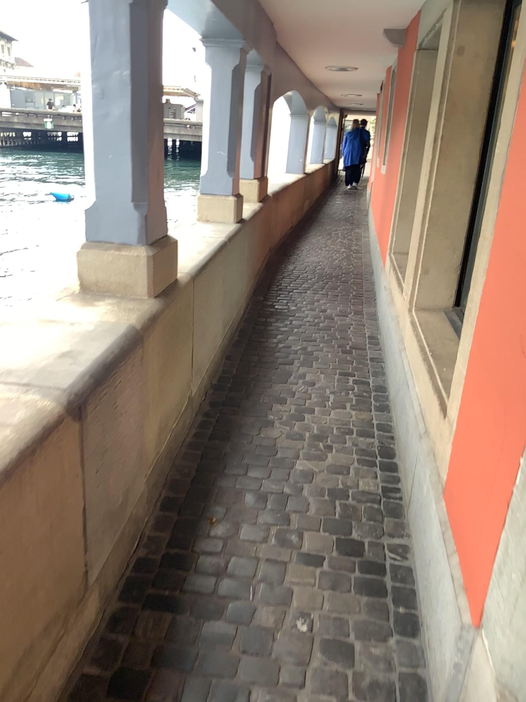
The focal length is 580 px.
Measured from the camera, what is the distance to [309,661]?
1554 mm

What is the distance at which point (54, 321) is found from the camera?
1.81m

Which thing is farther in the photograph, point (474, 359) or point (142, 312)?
point (142, 312)

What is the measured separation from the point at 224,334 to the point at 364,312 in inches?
48.5

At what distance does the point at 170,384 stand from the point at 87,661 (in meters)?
1.09

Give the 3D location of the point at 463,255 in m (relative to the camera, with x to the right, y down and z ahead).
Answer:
(0.87, -0.38, 2.53)

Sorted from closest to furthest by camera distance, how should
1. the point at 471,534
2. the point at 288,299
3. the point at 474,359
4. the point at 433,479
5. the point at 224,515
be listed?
the point at 471,534 → the point at 474,359 → the point at 433,479 → the point at 224,515 → the point at 288,299

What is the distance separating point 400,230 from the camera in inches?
160

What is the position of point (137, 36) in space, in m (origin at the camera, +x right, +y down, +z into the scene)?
(-0.39, -0.96, 1.82)

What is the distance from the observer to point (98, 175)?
79.0 inches

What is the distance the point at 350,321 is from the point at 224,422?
1.77 meters

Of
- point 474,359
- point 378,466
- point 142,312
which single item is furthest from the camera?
point 378,466

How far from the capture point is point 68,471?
1.34 meters

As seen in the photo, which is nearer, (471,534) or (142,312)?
(471,534)

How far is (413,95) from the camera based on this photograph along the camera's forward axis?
4062mm

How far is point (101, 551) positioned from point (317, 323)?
2813 mm

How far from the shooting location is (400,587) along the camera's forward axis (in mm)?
1820

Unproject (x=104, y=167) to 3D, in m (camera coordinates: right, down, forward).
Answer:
(-0.54, -0.60, 2.00)

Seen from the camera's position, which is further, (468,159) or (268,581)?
(468,159)

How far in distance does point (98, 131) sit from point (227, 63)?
2007 millimetres

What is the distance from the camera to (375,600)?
1.76m

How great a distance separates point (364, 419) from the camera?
288cm

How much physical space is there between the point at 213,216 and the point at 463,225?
1760mm
